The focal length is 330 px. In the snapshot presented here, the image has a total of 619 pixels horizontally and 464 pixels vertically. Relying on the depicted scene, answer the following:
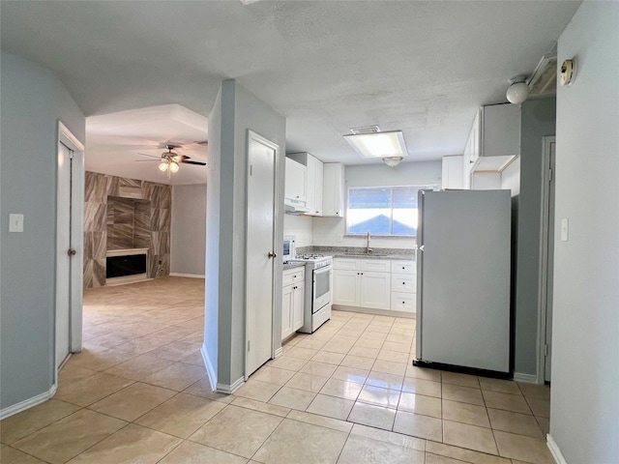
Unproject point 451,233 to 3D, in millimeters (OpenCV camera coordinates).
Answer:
(1295, 13, 3020)

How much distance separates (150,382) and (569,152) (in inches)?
128

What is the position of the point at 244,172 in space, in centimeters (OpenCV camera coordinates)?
(-52, -48, 265)

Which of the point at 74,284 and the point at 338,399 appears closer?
the point at 338,399

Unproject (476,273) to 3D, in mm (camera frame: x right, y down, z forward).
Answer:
(1485, 366, 2941)

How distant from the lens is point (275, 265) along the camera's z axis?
3154 millimetres

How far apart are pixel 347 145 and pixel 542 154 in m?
2.23

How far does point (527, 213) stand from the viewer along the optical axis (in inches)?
109

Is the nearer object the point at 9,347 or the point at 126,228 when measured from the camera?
the point at 9,347

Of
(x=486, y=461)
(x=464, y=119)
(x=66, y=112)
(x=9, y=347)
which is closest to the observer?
(x=486, y=461)

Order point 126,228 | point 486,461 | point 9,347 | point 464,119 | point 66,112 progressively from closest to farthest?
point 486,461 < point 9,347 < point 66,112 < point 464,119 < point 126,228

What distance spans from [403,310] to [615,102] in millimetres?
3851

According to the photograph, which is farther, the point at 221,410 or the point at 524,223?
the point at 524,223

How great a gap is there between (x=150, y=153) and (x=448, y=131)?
446 centimetres

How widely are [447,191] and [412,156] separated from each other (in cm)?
203

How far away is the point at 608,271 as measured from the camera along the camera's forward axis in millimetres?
1349

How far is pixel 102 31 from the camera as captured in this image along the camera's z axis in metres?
1.92

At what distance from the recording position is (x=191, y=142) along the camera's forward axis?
4.68 metres

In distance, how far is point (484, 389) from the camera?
2650mm

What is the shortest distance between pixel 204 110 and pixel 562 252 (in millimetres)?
3000

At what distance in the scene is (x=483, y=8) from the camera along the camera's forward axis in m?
1.66

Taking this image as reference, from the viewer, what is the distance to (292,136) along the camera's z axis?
4.04 meters

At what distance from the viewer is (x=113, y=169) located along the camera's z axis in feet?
21.1
